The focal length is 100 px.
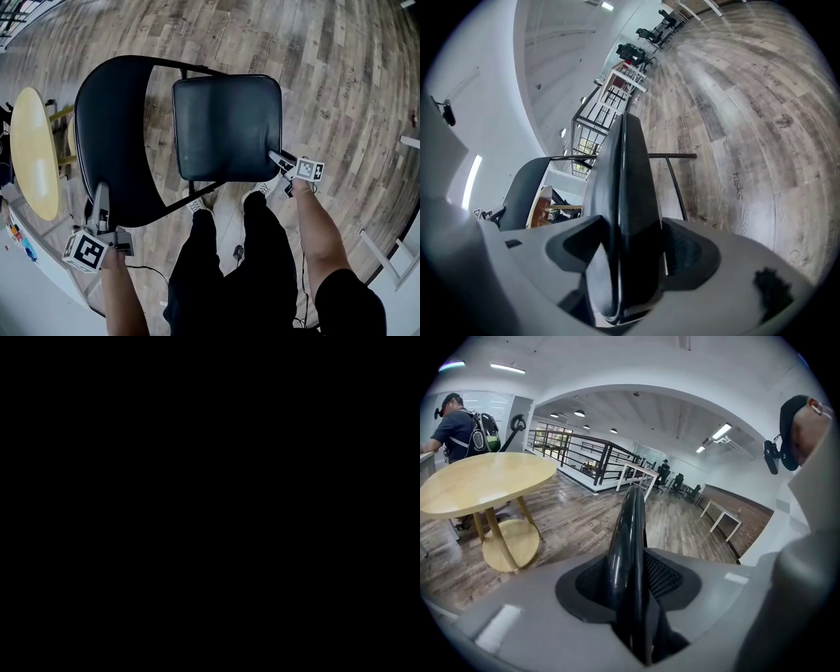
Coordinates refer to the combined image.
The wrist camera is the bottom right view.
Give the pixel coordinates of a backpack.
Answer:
[478,440]

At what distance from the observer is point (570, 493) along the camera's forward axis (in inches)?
61.44

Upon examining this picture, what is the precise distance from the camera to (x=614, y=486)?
96.71 inches

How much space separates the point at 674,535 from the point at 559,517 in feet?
5.701

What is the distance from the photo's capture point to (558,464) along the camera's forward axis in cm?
227.9

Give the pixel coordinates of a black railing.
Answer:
[577, 457]

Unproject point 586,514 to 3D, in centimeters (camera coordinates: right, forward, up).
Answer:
(-53.9, 126.7, -17.7)

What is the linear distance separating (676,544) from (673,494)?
12.697 ft

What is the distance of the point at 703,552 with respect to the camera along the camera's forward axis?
1.374 metres

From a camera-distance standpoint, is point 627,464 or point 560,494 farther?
point 627,464

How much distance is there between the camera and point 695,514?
10.684 feet

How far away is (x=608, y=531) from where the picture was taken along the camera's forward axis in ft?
3.782

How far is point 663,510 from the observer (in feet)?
7.845

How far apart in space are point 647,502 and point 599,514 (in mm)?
1483

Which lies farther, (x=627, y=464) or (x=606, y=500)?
(x=627, y=464)

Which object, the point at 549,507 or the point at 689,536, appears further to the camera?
the point at 689,536

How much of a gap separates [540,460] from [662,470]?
12.725ft

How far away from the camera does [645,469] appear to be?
7.183 feet

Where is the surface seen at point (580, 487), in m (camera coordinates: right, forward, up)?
(-0.926, 1.873, 0.276)
